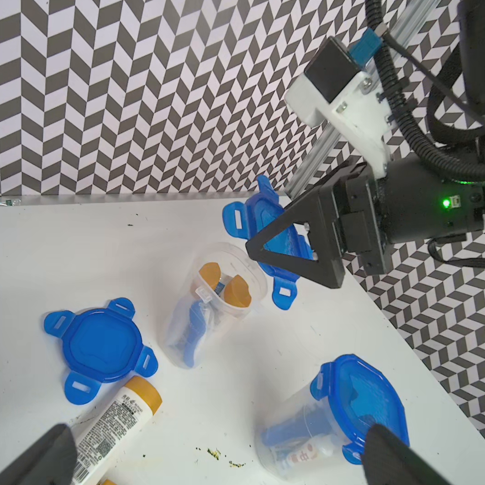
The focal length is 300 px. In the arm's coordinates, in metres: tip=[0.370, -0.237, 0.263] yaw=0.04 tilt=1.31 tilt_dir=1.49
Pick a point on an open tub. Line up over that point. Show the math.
Open tub: at (206, 307)
Where the gripper would land: below the picture
Error right in the picture ≈ 0.057 m
Error up in the picture ≈ 0.155 m
Picture right, in the arm's axes = (cos(yaw), sin(yaw)) = (cos(0.04), sin(0.04)) = (0.999, 0.040)
Picture up, in the arm's axes = (-sin(yaw), cos(yaw)) = (-0.040, 0.999)
Move = error right × picture right + error up × picture up = 0.057 × (0.999, 0.040) + 0.155 × (-0.040, 0.999) = (0.051, 0.157) m
Goal = tip + move = (0.370, -0.237) + (0.051, 0.157) = (0.421, -0.080) m
Length of the move = √(0.051² + 0.157²) = 0.165 m
Already lined up (within 0.02 m)? 0.165 ≥ 0.02, so no
